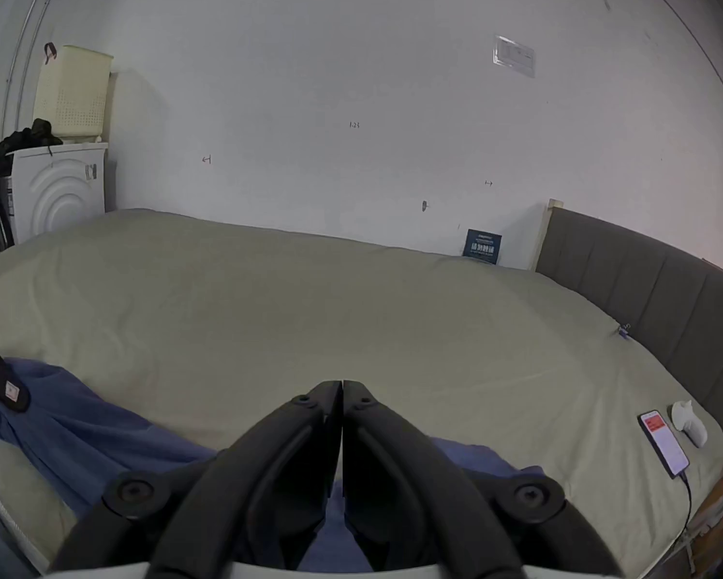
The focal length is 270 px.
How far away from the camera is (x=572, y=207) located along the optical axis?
1.082 meters

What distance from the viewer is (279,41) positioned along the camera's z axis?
784 millimetres

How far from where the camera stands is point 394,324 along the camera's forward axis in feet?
1.735

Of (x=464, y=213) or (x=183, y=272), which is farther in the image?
(x=464, y=213)

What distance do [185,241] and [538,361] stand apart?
98.9 centimetres

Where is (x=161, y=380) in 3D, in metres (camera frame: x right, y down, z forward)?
(-0.252, 0.124, 0.280)

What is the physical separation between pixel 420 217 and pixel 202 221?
0.918m

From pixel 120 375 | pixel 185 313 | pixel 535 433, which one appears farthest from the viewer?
pixel 185 313

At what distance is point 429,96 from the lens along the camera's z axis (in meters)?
0.904

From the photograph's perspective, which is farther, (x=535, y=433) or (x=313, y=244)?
(x=313, y=244)

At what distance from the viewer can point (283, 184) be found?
1044 millimetres

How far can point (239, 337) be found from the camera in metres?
0.400

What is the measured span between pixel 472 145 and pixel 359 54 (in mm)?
601

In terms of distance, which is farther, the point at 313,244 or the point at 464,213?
the point at 464,213

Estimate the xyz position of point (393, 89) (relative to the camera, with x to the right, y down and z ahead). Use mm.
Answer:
(142, -783, 894)

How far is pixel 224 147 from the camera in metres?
0.969

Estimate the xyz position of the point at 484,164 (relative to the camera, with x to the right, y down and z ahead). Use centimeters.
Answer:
(53.5, -51.5, 101.8)

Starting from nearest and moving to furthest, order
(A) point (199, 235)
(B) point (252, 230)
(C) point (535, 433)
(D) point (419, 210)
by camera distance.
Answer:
(C) point (535, 433), (A) point (199, 235), (B) point (252, 230), (D) point (419, 210)

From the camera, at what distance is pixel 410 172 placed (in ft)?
3.395

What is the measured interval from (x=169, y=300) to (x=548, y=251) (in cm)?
131.8

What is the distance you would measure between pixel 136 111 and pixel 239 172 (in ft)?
2.374

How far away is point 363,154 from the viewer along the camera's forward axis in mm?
1003

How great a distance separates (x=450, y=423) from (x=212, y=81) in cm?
140.9
